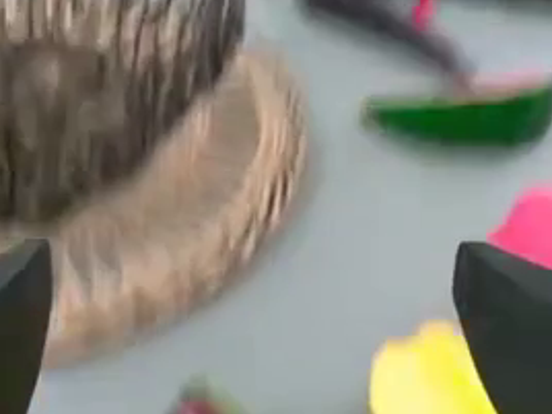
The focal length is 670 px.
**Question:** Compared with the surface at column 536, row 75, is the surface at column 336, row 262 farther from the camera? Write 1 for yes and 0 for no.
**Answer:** 0

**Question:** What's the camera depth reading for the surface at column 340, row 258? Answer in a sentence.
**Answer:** In this image, the depth of the surface at column 340, row 258 is roughly 35.9 centimetres.

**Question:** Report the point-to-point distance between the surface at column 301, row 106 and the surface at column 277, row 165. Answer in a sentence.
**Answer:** Measured in 3D, the distance from the surface at column 301, row 106 to the surface at column 277, row 165 is 7.4 centimetres.

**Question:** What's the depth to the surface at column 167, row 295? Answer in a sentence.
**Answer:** As far as I can tell, the surface at column 167, row 295 is 32.2 centimetres from the camera.

